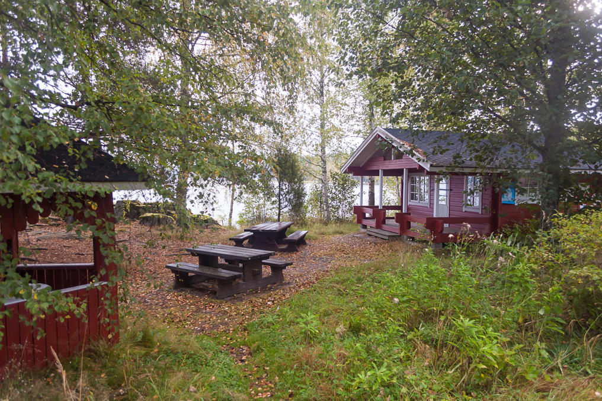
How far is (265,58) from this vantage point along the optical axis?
466cm

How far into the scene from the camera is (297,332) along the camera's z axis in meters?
4.73

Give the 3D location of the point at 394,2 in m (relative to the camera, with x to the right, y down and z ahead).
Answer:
(1.73, -3.64, 6.38)

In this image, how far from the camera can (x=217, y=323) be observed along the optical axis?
5.59 meters

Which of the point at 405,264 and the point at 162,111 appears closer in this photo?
the point at 162,111

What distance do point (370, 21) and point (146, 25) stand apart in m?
4.72

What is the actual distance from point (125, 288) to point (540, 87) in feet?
25.7

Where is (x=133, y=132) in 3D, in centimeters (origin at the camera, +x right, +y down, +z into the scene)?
(-132, -53, 274)

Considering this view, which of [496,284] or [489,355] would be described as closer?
[489,355]

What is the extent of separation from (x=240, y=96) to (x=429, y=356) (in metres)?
4.26

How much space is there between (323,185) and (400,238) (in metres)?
5.88

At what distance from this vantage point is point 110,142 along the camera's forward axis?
2.74 meters

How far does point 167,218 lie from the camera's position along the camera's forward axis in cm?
1277

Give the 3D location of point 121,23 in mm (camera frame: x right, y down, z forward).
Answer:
(-3305, -3245, 6371)

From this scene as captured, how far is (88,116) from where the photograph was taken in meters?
2.41

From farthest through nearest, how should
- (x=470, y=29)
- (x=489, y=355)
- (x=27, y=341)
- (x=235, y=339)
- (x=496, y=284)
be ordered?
1. (x=470, y=29)
2. (x=235, y=339)
3. (x=496, y=284)
4. (x=27, y=341)
5. (x=489, y=355)

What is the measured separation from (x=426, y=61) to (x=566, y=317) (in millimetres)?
4473

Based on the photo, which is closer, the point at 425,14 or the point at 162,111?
the point at 162,111

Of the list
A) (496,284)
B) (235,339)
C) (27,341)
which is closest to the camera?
(27,341)

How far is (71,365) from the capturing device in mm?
3541

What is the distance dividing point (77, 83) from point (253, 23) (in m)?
2.11

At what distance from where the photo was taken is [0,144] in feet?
5.16

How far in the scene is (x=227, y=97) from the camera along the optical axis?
6.52m
